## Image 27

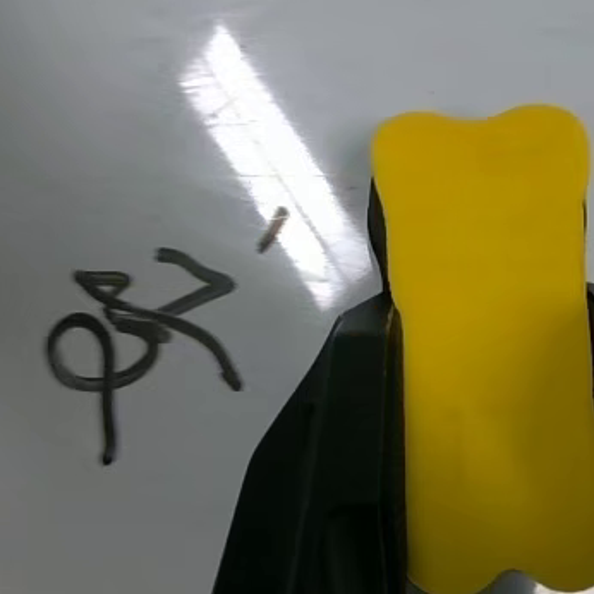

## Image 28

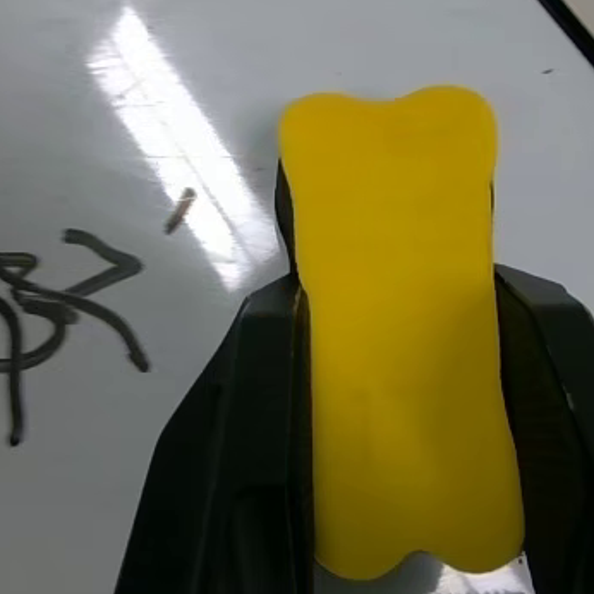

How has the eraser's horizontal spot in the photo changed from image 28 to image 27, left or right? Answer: right
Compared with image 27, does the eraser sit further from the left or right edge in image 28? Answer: right
